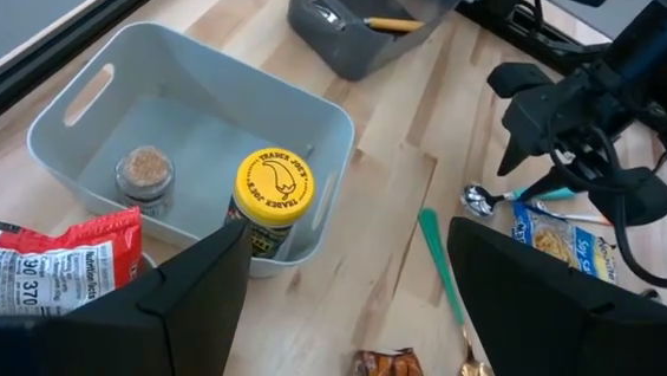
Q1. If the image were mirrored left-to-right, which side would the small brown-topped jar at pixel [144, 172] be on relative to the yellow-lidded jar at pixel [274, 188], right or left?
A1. right

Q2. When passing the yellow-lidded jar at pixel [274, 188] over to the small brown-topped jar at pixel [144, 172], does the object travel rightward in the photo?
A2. no

